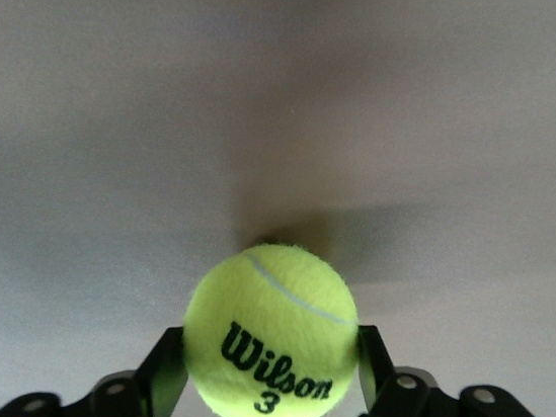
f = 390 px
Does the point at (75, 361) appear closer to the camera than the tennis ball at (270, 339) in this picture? no
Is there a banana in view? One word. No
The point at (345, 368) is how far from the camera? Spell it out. fourteen centimetres
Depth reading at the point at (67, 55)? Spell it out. twelve centimetres
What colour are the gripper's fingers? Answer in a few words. Black
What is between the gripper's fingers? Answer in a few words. A tennis ball
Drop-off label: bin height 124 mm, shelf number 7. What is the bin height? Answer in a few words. 124 mm
